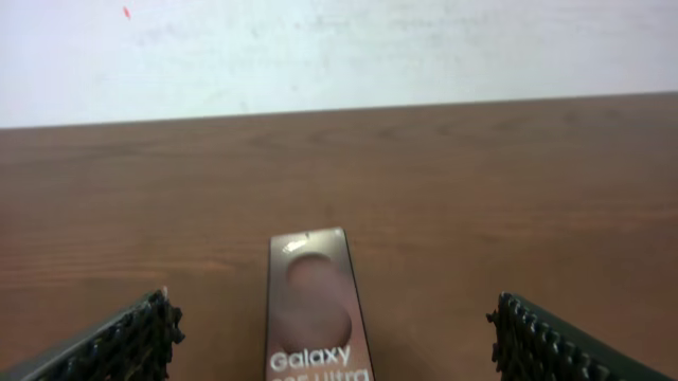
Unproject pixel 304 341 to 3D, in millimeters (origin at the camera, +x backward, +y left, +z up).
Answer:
(-255, 28, -112)

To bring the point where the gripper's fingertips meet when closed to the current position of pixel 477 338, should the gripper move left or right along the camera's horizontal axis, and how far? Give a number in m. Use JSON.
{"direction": "right", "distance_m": 0.107}

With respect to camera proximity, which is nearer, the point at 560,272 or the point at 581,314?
the point at 581,314

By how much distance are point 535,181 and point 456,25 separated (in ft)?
0.971

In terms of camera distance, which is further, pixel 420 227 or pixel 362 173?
pixel 362 173

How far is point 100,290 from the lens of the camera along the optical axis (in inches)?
11.84

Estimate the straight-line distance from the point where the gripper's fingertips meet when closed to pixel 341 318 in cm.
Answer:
18.7

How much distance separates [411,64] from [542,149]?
25.2 centimetres

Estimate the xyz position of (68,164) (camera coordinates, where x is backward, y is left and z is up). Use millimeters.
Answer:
(-467, 375, 36)

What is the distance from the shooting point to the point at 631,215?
383 millimetres

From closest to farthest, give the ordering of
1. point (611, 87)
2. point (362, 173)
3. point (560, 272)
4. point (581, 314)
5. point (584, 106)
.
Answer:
point (581, 314)
point (560, 272)
point (362, 173)
point (584, 106)
point (611, 87)

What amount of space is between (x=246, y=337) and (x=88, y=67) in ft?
1.634

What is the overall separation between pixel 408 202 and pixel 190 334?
25.8 centimetres

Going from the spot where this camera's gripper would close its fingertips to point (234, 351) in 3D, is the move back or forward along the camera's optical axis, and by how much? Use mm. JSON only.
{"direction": "forward", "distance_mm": 162}

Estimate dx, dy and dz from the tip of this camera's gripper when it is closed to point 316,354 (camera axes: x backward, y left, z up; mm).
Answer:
(-151, 17, -84)

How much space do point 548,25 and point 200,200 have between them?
627 mm

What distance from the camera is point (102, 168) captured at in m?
0.461

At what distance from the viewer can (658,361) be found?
0.252 metres

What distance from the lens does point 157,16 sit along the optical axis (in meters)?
0.491

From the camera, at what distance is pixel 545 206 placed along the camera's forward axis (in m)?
0.395

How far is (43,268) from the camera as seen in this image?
32.1 cm

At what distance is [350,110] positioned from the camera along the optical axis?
61.5 centimetres

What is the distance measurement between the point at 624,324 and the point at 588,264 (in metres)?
0.064

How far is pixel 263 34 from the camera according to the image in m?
0.526

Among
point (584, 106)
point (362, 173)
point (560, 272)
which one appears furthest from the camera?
point (584, 106)

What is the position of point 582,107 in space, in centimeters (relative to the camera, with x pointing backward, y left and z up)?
(-62.9, -44.4, 15.5)

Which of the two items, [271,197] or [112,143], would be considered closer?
[271,197]
